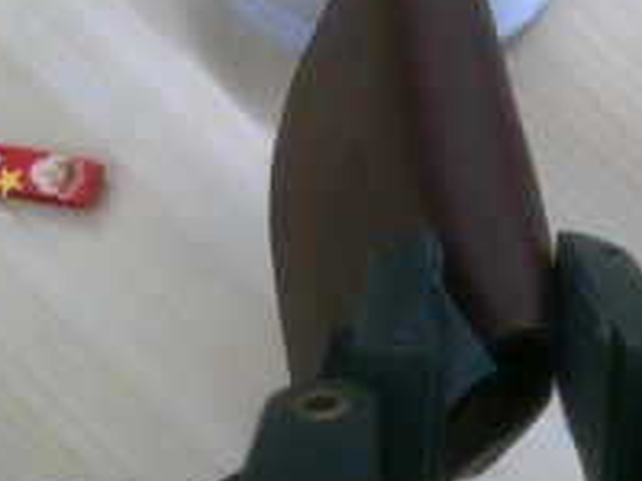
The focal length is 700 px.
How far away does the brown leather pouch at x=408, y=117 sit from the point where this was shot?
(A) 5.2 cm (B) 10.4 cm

B

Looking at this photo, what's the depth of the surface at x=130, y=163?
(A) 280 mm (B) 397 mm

A

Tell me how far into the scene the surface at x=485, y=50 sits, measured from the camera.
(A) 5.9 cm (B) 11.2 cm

B

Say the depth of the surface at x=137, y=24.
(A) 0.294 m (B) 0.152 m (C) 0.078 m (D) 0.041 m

A

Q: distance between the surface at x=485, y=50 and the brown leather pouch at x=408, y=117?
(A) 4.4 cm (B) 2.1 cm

B

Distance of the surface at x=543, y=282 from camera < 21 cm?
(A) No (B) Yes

B

